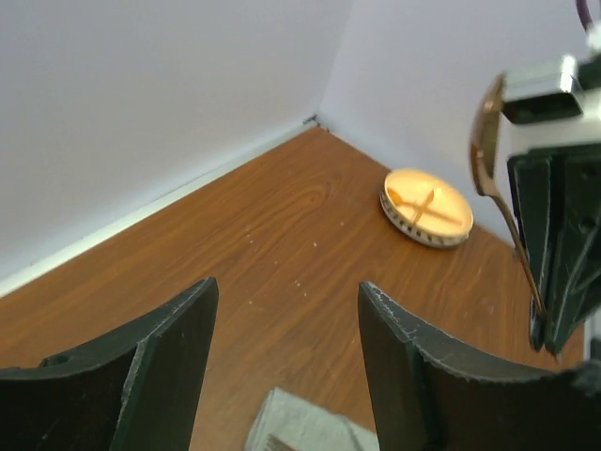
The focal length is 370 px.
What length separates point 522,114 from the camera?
240mm

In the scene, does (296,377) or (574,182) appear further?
(296,377)

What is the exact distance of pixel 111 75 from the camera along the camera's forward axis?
0.423 meters

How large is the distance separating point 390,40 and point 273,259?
55.8 centimetres

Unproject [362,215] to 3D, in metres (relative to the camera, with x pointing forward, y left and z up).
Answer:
(0.727, -0.110, 0.026)

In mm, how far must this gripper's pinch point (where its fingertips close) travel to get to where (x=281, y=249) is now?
463

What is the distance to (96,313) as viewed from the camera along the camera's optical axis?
17.76 inches

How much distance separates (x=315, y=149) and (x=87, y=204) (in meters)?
0.498

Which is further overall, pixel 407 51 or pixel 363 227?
pixel 407 51

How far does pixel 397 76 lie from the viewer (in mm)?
826

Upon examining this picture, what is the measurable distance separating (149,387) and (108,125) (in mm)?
466

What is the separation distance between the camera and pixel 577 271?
0.746ft

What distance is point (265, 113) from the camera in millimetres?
762

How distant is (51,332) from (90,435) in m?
0.455

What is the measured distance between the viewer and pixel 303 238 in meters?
0.641

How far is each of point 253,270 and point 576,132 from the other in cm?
43.6

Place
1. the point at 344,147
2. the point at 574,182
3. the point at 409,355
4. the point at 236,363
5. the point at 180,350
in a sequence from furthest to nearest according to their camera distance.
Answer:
the point at 344,147 > the point at 236,363 > the point at 574,182 > the point at 180,350 > the point at 409,355

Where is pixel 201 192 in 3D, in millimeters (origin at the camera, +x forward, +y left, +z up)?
(650, 187, 65)

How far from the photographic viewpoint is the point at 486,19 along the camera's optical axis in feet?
2.238

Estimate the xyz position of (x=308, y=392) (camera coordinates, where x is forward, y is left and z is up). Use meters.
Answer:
(0.457, -0.002, -0.205)

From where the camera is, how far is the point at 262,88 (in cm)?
70.4

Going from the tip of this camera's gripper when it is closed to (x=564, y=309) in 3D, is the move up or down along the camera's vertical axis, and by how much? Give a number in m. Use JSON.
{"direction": "down", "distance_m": 0.025}

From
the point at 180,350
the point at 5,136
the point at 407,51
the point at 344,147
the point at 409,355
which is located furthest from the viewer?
the point at 344,147

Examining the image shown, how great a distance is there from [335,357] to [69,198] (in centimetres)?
41.2

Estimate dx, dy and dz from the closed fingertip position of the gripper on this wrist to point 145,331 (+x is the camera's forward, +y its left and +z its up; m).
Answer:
(-0.058, 0.032, -0.001)

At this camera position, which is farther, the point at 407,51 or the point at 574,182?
the point at 407,51

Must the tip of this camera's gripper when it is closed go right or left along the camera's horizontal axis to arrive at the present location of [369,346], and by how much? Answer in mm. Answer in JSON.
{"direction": "right", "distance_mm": 29}
